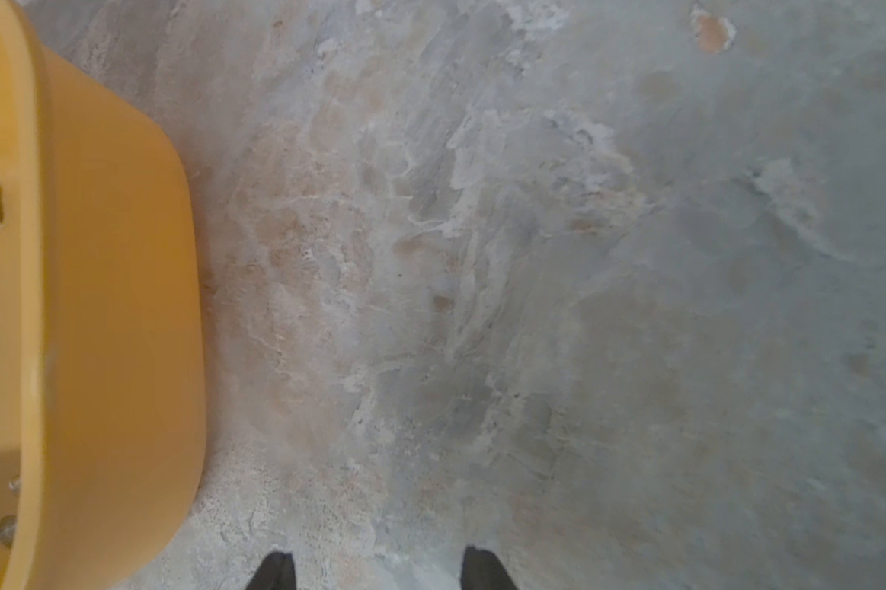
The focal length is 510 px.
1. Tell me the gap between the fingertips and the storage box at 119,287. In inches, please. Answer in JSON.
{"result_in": 3.4}
